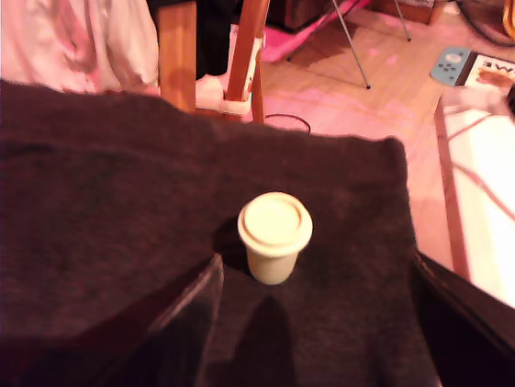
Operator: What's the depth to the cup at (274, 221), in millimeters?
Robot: Around 199 mm.
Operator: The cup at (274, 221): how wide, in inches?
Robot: I'd estimate 1.3 in.
